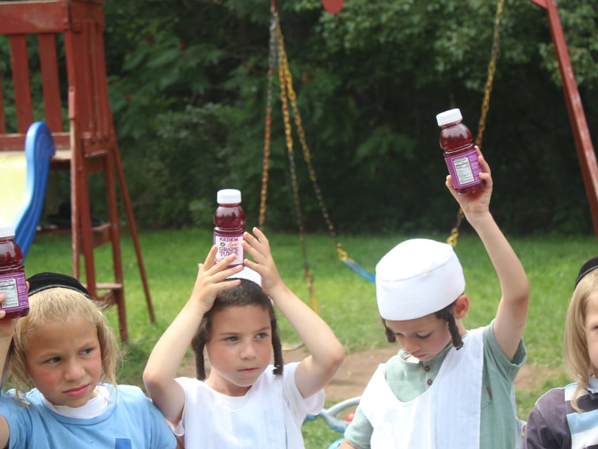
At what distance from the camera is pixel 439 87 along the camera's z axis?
16.3 metres

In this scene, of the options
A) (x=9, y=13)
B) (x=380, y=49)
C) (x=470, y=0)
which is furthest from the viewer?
(x=380, y=49)

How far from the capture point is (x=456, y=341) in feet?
8.99

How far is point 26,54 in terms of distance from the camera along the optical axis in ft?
25.4

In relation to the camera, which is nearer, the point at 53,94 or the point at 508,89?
the point at 53,94

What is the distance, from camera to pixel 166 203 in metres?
17.7

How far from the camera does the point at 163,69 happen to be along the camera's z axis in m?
15.1

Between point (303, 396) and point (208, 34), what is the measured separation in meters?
14.7

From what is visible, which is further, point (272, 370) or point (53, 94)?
point (53, 94)

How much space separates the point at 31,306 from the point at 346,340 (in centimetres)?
540

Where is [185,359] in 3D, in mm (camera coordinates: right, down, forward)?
(-879, 1044, 7151)

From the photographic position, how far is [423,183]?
1649 cm

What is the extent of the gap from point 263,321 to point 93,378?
53cm

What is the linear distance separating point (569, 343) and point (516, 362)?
0.21 m

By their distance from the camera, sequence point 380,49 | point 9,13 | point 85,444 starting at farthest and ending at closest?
point 380,49 > point 9,13 > point 85,444

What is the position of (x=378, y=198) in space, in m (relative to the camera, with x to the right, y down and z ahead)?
(1.40, -0.46, 16.50)

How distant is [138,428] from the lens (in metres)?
2.57

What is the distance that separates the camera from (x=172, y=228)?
58.6ft

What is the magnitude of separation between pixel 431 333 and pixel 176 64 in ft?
41.9

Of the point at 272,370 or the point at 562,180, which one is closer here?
the point at 272,370

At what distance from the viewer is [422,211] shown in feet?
54.1

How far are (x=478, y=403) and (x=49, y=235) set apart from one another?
49.6 feet

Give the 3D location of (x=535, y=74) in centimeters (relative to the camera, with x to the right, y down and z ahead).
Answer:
(396, -251, 1595)
